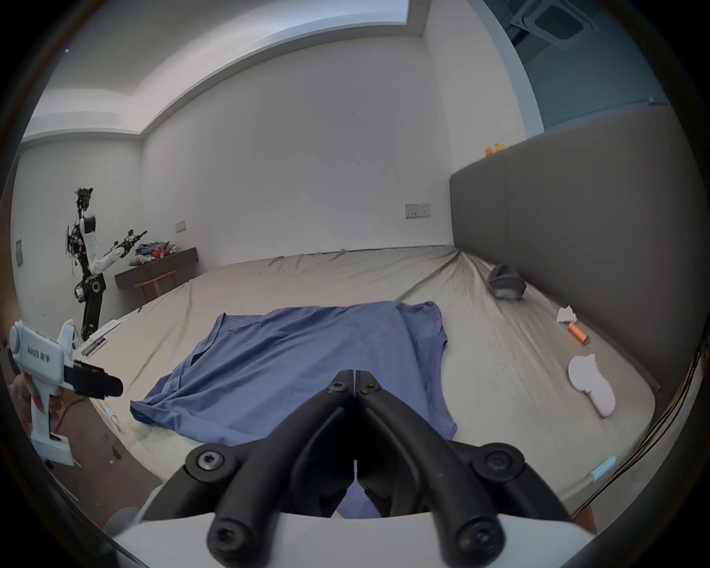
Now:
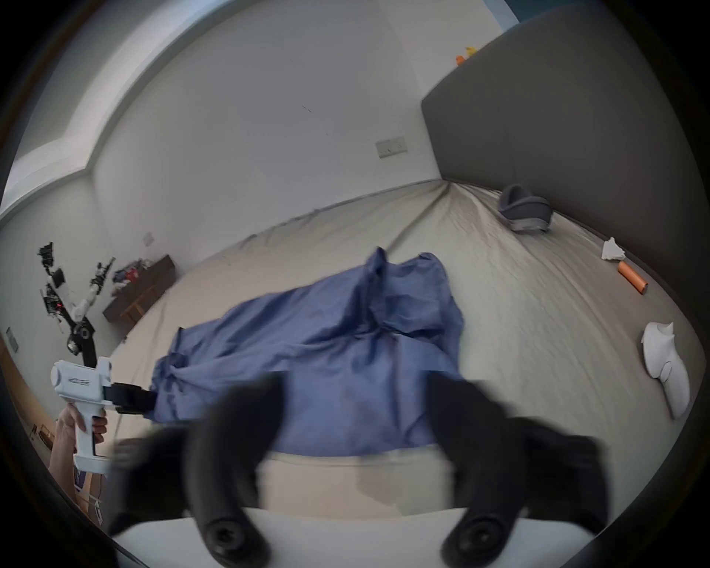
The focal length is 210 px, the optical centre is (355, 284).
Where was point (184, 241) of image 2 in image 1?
[215, 241]
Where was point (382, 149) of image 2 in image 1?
[410, 211]
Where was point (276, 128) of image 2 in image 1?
[326, 170]
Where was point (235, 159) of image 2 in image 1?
[284, 185]
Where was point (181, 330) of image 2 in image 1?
[225, 315]
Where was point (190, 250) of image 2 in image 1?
[217, 251]
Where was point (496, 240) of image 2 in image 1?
[481, 301]
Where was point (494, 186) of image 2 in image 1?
[492, 260]
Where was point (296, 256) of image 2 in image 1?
[329, 284]
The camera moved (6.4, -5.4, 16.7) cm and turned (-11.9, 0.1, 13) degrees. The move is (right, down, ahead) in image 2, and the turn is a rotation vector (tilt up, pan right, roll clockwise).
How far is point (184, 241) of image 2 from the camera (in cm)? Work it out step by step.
Match in image 1: (215, 241)
Lens distortion: too large to triangulate
Depth by eye ≈ 136.0 cm
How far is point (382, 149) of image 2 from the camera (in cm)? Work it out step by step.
Match in image 1: (410, 211)
Lens distortion: too large to triangulate
Depth by eye ≈ 106.5 cm
